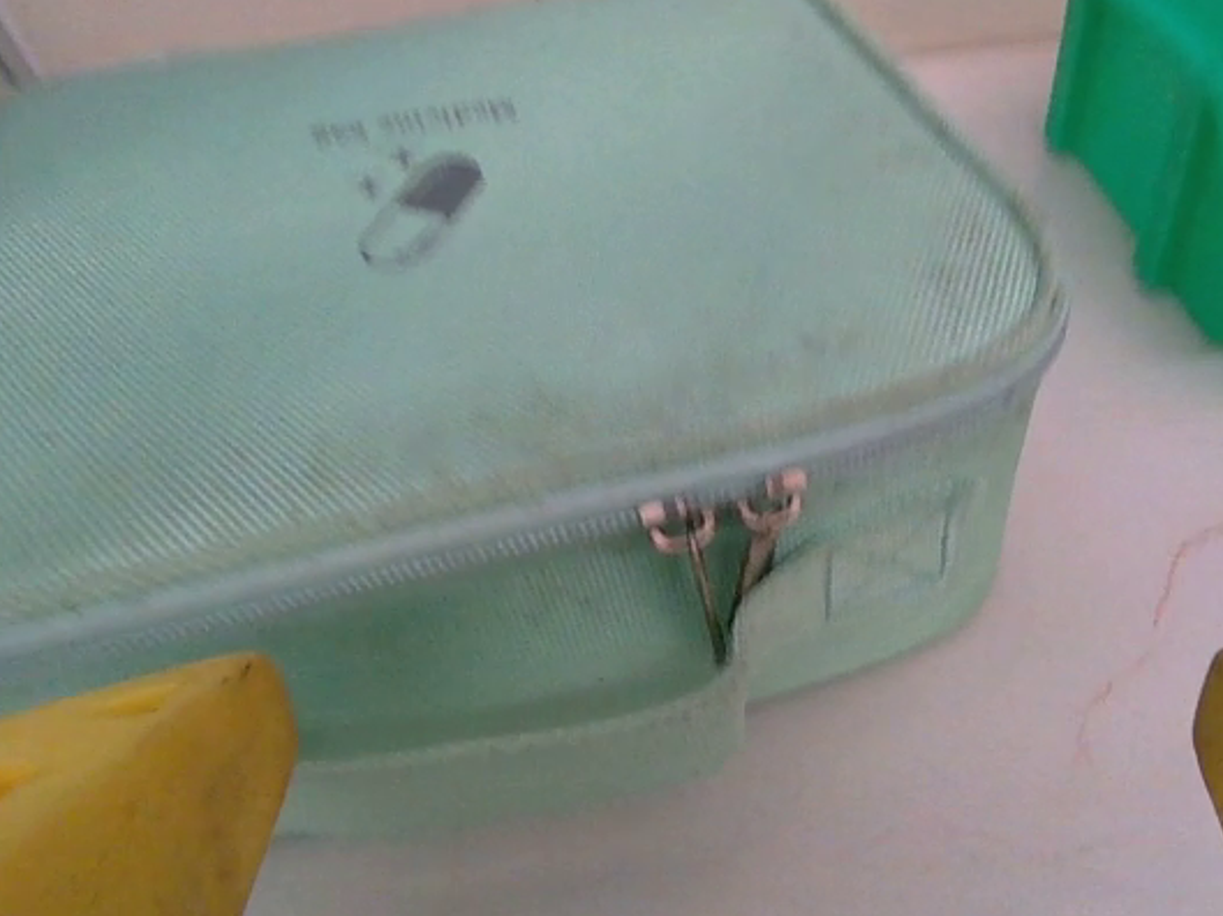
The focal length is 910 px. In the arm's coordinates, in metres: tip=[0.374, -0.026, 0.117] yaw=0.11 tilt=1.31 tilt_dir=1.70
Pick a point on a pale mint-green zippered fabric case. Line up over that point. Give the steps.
Pale mint-green zippered fabric case: pixel (449, 320)
Spot straight below the gripper: (750, 790)
Gap right in the image: about -0.058 m
Gap up in the image: about 0.094 m
Image right, in the arm's axes = (cos(yaw), sin(yaw)) = (cos(0.11), sin(0.11)) = (0.994, 0.110)
Image up, in the arm's axes = (-sin(yaw), cos(yaw)) = (-0.110, 0.994)
Move = gap right * image right + gap up * image up = -0.058 * (0.994, 0.110) + 0.094 * (-0.110, 0.994) = (-0.068, 0.087) m
Target = tip + move = (0.374, -0.026) + (-0.068, 0.087) = (0.306, 0.061) m
Distance to move = sqrt((-0.068)^2 + 0.087^2) = 0.110 m
Lined up to begin with (within 0.02 m)? 0.110 >= 0.02, so no
